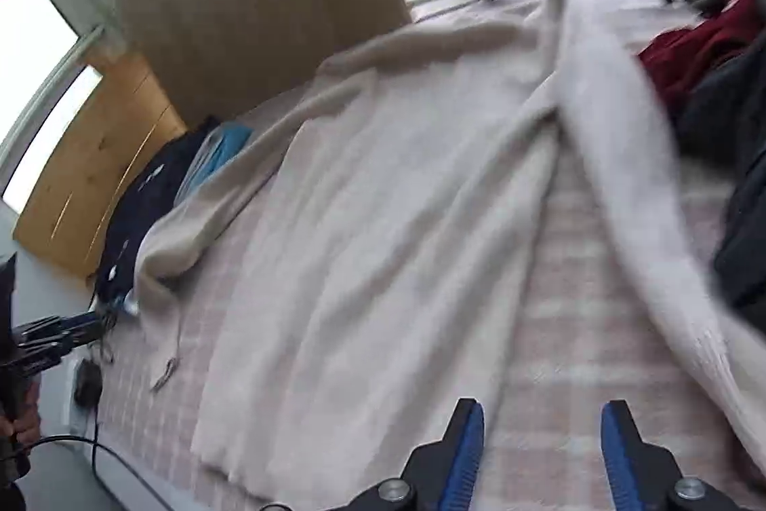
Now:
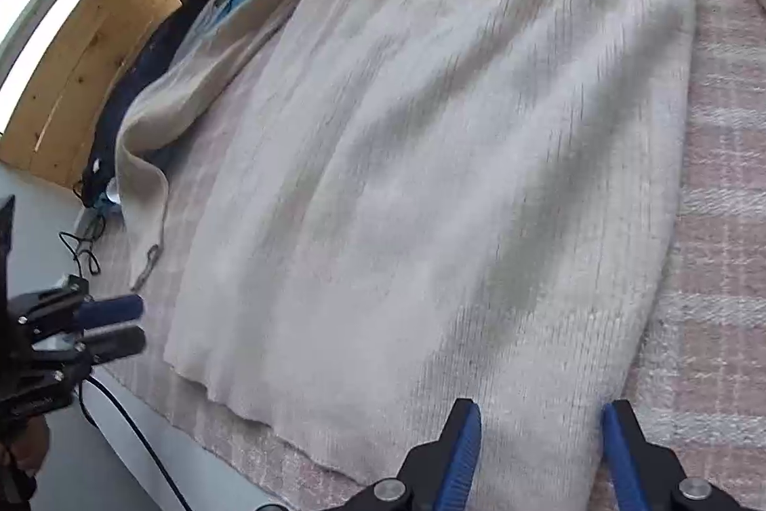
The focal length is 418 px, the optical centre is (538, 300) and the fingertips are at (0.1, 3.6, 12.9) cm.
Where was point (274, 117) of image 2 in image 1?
[262, 278]
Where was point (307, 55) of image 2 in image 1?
[287, 227]
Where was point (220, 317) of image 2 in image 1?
[235, 425]
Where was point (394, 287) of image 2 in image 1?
[346, 420]
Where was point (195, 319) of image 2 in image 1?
[215, 424]
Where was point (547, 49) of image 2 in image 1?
[431, 268]
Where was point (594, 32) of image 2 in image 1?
[464, 249]
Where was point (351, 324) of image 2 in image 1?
[316, 438]
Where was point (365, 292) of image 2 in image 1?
[329, 422]
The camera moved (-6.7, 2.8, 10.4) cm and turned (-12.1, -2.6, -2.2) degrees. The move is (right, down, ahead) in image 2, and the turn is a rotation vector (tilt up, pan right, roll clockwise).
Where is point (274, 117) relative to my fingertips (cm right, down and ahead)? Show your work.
In image 1: (262, 278)
Lens distortion: too large to triangulate
Depth ≈ 19.4 cm
Right of the camera ≈ -15.8 cm
Down from the camera ≈ -11.0 cm
From the fingertips = (right, down, depth) − fingertips = (-15.8, -11.0, 19.4) − (0.1, 3.6, 12.9) = (-15.9, -14.6, 6.5) cm
Would the fingertips close on that exact spot? no
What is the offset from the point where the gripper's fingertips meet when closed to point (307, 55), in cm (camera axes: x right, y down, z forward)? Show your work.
In image 1: (287, 227)
Lens distortion: too large to triangulate
Depth ≈ 19.7 cm
Right of the camera ≈ -14.4 cm
Down from the camera ≈ -15.3 cm
From the fingertips = (right, down, depth) − fingertips = (-14.4, -15.3, 19.7) − (0.1, 3.6, 12.9) = (-14.5, -18.9, 6.8) cm
Would the fingertips close on that exact spot? no
